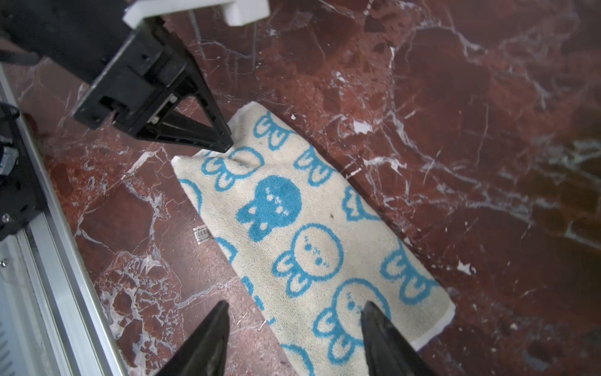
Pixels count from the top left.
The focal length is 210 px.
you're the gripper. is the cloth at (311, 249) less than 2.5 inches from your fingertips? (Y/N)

N

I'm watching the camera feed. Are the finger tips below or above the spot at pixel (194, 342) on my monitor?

above

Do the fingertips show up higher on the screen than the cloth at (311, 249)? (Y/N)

N

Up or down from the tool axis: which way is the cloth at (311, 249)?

down

